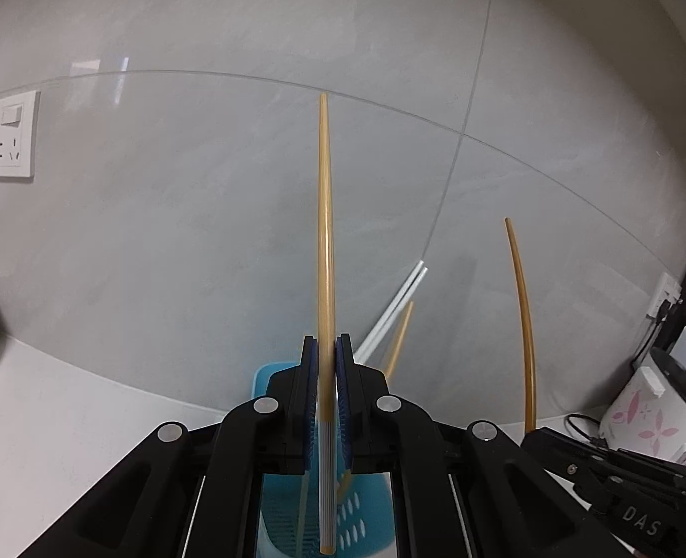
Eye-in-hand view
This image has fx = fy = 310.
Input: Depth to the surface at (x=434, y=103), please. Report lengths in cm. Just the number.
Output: 19.9
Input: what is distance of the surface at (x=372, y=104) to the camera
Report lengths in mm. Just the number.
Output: 196
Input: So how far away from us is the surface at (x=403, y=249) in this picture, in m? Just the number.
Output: 0.250
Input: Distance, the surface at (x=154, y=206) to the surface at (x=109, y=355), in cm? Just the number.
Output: 19.5
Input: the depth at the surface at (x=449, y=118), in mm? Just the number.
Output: 204
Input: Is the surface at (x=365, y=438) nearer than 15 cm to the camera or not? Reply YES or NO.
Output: YES.
